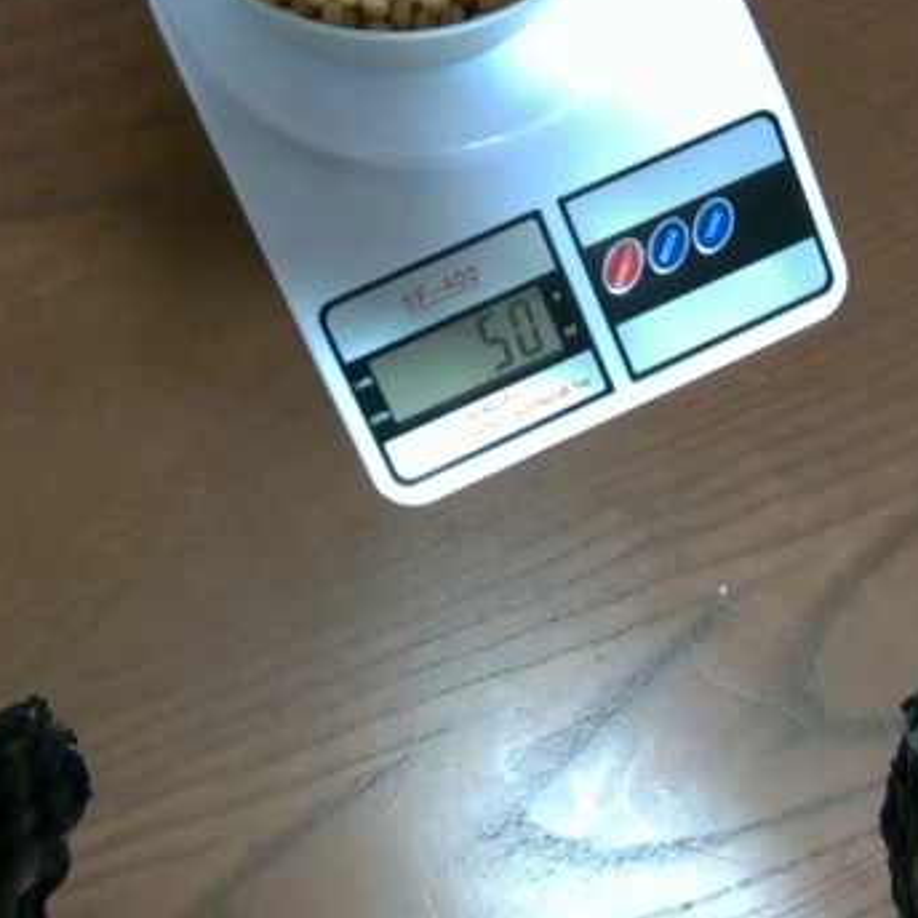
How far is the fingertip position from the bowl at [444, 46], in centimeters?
About 15 cm from the bowl at [444, 46].

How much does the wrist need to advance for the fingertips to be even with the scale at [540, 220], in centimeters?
Approx. 17 cm.

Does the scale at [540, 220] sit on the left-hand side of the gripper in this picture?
No.

